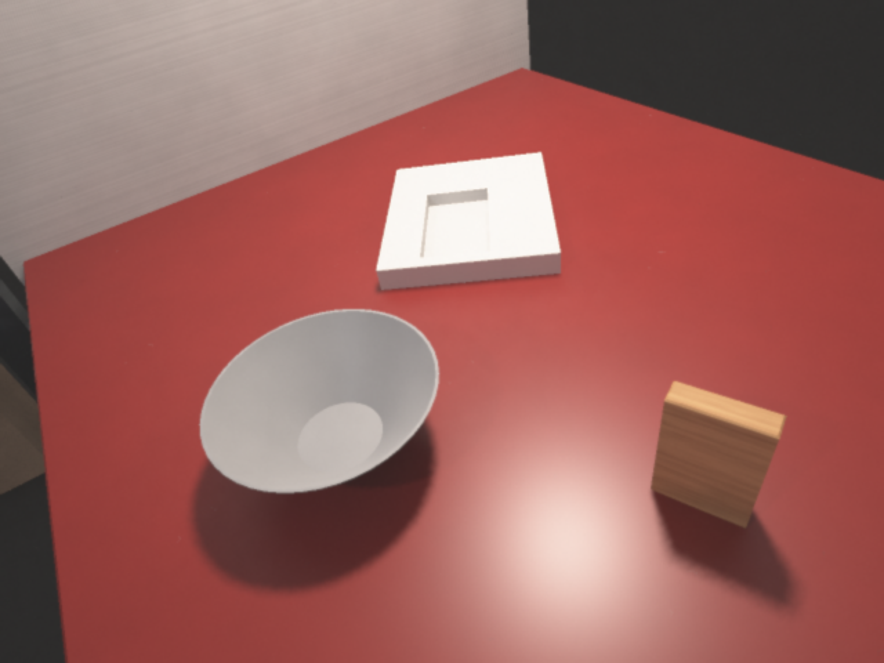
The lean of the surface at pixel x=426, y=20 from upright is 0 deg.
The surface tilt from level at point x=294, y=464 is 46 deg.
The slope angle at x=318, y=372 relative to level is 47 deg.
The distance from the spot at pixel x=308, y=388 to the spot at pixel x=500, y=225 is 184 millimetres.
